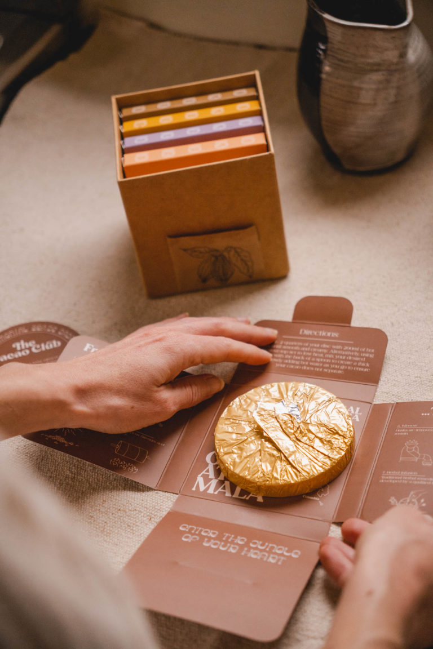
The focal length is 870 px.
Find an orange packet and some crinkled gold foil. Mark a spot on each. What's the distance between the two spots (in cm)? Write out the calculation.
Orange packet: pixel (192, 154), depth ≈ 57.7 cm
Crinkled gold foil: pixel (283, 439), depth ≈ 50.0 cm
Offset in the image plane ≈ 18.6 cm
Depth offset = 57.7 − 50.0 = 7.7 cm
Total distance = √(offset in the image plane² + depth offset²) = √(18.6² + 7.7²) = 20.1 cm
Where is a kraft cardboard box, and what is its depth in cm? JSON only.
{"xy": [204, 208], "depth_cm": 58.3}
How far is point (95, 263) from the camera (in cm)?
67.4
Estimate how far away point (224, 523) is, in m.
0.49
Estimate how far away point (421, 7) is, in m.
0.71
